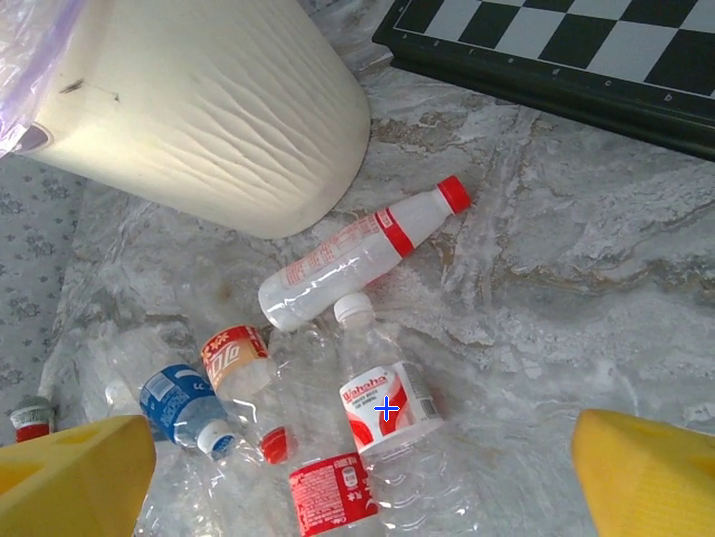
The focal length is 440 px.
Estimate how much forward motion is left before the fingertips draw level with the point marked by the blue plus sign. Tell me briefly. Looks like 6 in.
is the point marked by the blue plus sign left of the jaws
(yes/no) no
